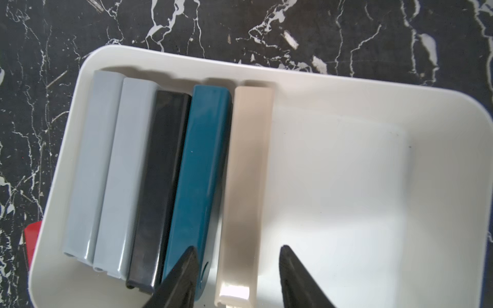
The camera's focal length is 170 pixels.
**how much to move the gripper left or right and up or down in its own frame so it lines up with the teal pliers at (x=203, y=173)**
left: 25 mm, up: 27 mm

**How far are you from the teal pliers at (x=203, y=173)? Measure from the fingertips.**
50 mm

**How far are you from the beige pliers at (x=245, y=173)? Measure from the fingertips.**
43 mm

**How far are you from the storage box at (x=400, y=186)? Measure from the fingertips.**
132 mm

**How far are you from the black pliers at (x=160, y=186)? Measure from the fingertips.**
67 mm

